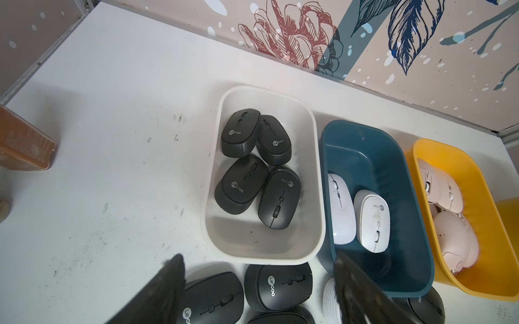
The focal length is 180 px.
If I nudge the gripper to the left, will it move away from the glossy black oval plastic mouse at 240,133? (Y/N)
=> N
Based on this photo, does the end effector appear right of the white rounded plastic box at 240,239? (Y/N)
=> Y
To get to the white rounded plastic box at 240,239, what vertical direction in the photo does the glossy black oval plastic mouse need to move in?
=> Down
